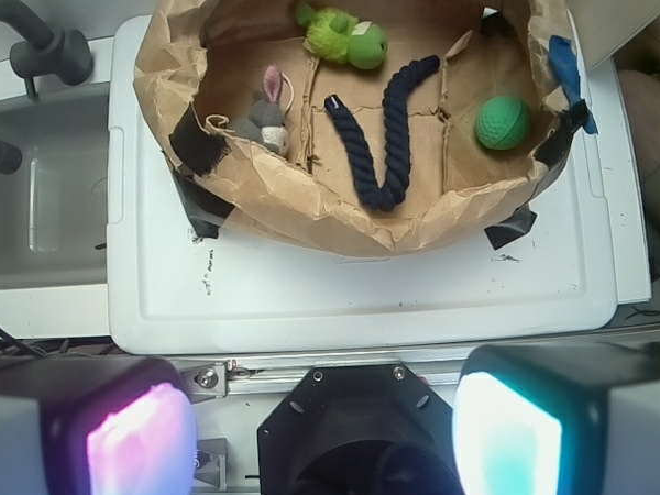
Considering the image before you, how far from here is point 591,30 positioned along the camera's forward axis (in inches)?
11.14

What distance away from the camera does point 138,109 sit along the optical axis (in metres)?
0.291

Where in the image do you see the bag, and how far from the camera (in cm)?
(308,208), 16.8 cm

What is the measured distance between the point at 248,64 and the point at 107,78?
12.6 cm

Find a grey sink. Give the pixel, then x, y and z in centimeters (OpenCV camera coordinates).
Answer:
[43, 202], at (-26.6, -4.2, 31.1)

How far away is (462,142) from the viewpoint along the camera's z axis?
28.5cm

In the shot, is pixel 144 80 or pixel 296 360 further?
pixel 296 360

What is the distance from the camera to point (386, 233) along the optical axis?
0.171 meters

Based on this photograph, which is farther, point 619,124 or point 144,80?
point 619,124

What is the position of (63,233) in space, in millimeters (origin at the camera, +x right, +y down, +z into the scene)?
(-241, -13, 307)

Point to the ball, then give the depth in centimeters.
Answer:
(504,121), 26.3 centimeters

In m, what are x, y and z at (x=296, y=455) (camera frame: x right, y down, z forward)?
(-0.021, 0.134, 0.227)

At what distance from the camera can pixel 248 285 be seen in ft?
0.909

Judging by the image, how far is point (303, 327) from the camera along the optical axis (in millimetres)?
275

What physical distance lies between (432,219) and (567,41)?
132mm

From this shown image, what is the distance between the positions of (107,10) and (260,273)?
26.6cm

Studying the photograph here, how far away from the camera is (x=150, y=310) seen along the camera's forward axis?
0.274m

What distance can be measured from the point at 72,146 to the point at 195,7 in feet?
0.680

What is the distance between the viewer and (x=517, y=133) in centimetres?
26.4
